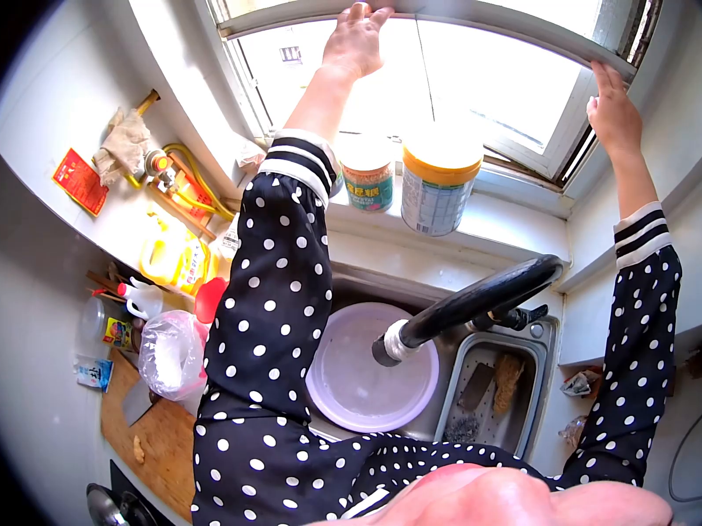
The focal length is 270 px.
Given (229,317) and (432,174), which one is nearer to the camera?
(229,317)

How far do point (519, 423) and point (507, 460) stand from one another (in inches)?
16.28

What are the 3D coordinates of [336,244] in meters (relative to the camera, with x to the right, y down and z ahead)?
(-0.034, -0.044, 0.627)

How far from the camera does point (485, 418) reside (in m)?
0.532

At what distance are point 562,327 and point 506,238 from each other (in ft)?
0.861

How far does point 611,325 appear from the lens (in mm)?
165

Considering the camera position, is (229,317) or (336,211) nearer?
(229,317)

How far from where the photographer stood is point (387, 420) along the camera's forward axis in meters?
0.580

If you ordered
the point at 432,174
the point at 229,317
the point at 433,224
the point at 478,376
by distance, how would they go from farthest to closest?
the point at 478,376 → the point at 433,224 → the point at 432,174 → the point at 229,317

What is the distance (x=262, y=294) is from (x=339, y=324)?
0.543 m

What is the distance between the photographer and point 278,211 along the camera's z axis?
0.205 meters

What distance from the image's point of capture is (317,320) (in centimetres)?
21.6

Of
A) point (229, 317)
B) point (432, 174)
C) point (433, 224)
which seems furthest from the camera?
point (433, 224)

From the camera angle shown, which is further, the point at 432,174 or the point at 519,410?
the point at 519,410

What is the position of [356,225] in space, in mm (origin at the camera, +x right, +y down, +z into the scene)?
(12, -82, 596)

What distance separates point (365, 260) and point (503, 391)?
464mm

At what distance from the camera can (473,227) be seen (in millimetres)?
519

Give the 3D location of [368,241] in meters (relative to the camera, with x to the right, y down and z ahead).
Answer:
(0.039, -0.047, 0.605)

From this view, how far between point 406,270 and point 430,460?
0.403m

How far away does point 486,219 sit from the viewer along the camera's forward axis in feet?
1.733

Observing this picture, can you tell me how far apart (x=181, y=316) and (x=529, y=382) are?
0.786 metres

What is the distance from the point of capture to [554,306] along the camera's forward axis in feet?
1.648

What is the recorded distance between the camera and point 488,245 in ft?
1.737
